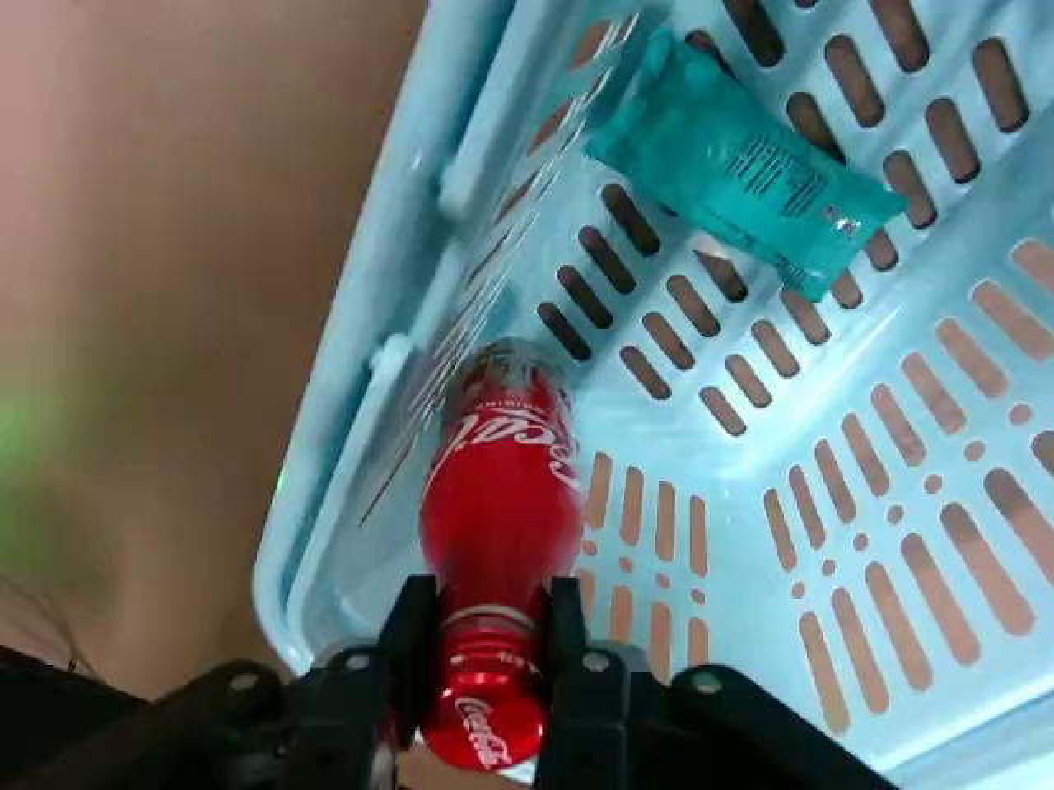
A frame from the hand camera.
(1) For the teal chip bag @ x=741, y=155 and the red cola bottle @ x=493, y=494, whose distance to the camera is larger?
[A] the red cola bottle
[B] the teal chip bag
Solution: [B] the teal chip bag
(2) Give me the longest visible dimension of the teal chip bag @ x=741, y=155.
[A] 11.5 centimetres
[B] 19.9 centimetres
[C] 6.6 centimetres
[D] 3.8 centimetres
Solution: [A] 11.5 centimetres
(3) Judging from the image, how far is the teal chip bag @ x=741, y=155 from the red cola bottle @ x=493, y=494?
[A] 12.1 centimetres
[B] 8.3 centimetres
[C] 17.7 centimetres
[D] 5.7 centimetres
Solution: [C] 17.7 centimetres
